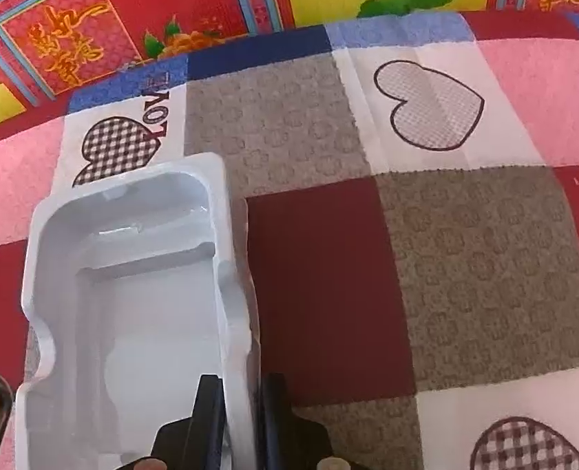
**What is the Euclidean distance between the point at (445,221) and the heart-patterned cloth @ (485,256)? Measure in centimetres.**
1.8

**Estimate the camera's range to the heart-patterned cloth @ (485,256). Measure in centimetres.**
12.9

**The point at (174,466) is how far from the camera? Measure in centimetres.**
7.2

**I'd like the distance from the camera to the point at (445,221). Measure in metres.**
0.137

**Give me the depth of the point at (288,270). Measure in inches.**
5.4

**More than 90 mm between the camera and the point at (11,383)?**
yes

